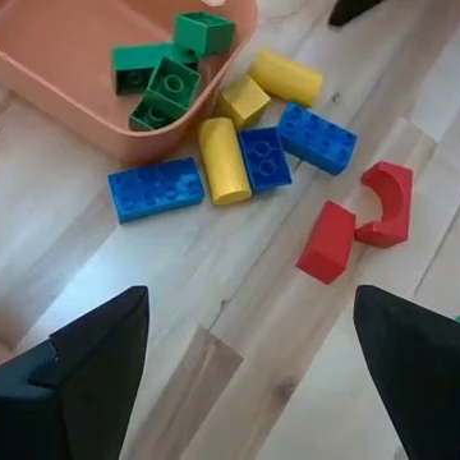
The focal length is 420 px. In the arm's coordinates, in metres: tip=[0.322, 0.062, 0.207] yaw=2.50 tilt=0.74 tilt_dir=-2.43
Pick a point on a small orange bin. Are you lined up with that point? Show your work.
Small orange bin: at (37, 42)
Spot straight below the gripper: (176, 361)
Offset right in the image ≈ -0.121 m
Offset up in the image ≈ 0.239 m
Image right, in the arm's axes = (cos(yaw), sin(yaw)) = (cos(2.50), sin(2.50)) = (-0.801, 0.598)
Image up, in the arm's axes = (-sin(yaw), cos(yaw)) = (-0.598, -0.801)
Move = offset right * image right + offset up * image up = -0.121 * (-0.801, 0.598) + 0.239 * (-0.598, -0.801) = (-0.046, -0.264) m
Target = tip + move = (0.322, 0.062) + (-0.046, -0.264) = (0.276, -0.202) m
Distance to move = sqrt((-0.046)^2 + (-0.264)^2) = 0.268 m
Lined up (within 0.02 m)? 0.268 >= 0.02, so no
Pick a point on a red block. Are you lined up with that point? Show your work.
Red block: at (325, 257)
Spot straight below the gripper: (176, 361)
Offset right in the image ≈ 0.104 m
Offset up in the image ≈ 0.071 m
Image right, in the arm's axes = (cos(yaw), sin(yaw)) = (cos(2.50), sin(2.50)) = (-0.801, 0.598)
Image up, in the arm's axes = (-sin(yaw), cos(yaw)) = (-0.598, -0.801)
Move = offset right * image right + offset up * image up = 0.104 * (-0.801, 0.598) + 0.071 * (-0.598, -0.801) = (-0.126, 0.005) m
Target = tip + move = (0.322, 0.062) + (-0.126, 0.005) = (0.196, 0.067) m
Distance to move = sqrt((-0.126)^2 + 0.005^2) = 0.126 m
Lined up (within 0.02 m)? 0.126 >= 0.02, so no
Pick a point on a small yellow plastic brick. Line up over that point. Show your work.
Small yellow plastic brick: at (244, 100)
Spot straight below the gripper: (176, 361)
Offset right in the image ≈ 0.042 m
Offset up in the image ≈ 0.188 m
Image right, in the arm's axes = (cos(yaw), sin(yaw)) = (cos(2.50), sin(2.50)) = (-0.801, 0.598)
Image up, in the arm's axes = (-sin(yaw), cos(yaw)) = (-0.598, -0.801)
Move = offset right * image right + offset up * image up = 0.042 * (-0.801, 0.598) + 0.188 * (-0.598, -0.801) = (-0.146, -0.125) m
Target = tip + move = (0.322, 0.062) + (-0.146, -0.125) = (0.176, -0.063) m
Distance to move = sqrt((-0.146)^2 + (-0.125)^2) = 0.192 m
Lined up already (within 0.02 m)? 0.192 >= 0.02, so no
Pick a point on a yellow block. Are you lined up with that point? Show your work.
Yellow block: at (288, 78)
Spot straight below the gripper: (176, 361)
Offset right in the image ≈ 0.079 m
Offset up in the image ≈ 0.216 m
Image right, in the arm's axes = (cos(yaw), sin(yaw)) = (cos(2.50), sin(2.50)) = (-0.801, 0.598)
Image up, in the arm's axes = (-sin(yaw), cos(yaw)) = (-0.598, -0.801)
Move = offset right * image right + offset up * image up = 0.079 * (-0.801, 0.598) + 0.216 * (-0.598, -0.801) = (-0.192, -0.126) m
Target = tip + move = (0.322, 0.062) + (-0.192, -0.126) = (0.130, -0.064) m
Distance to move = sqrt((-0.192)^2 + (-0.126)^2) = 0.230 m
Lined up (within 0.02 m)? 0.230 >= 0.02, so no
